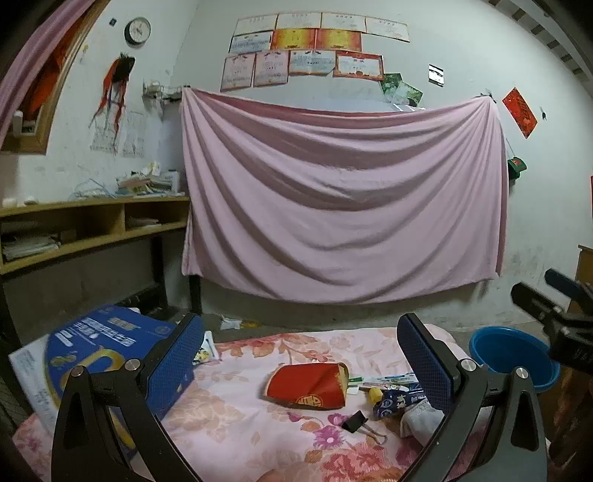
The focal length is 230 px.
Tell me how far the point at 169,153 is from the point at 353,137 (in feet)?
3.469

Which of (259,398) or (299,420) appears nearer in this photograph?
(299,420)

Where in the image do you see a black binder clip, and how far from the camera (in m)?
(359,422), 0.166 m

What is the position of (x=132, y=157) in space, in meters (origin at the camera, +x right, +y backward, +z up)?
(-0.916, -0.976, 0.478)

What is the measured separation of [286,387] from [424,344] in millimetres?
177

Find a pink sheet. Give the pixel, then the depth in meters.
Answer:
[342,200], 1.064 meters

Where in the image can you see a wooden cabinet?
(586, 259)

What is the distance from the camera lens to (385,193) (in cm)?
104.1

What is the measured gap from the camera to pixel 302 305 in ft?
4.031

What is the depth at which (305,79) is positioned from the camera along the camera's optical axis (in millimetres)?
1043

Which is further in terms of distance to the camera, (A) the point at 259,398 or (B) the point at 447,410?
(A) the point at 259,398

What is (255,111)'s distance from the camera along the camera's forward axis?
103.5cm

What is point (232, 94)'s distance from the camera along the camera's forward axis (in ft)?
3.599

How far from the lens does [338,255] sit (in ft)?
3.571

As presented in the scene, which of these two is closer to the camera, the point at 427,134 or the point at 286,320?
the point at 427,134

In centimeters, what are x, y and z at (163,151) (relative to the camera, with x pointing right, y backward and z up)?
(-82.7, -117.4, 56.6)

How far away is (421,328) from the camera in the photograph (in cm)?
8.4

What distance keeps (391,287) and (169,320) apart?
1267 millimetres

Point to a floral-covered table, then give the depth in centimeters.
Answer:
(260,420), 16.8 centimeters

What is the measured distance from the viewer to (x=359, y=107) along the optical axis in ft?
3.396

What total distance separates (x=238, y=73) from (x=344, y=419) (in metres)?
1.533

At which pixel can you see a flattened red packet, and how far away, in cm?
[306,386], 19.7 cm

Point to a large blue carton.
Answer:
(99,345)
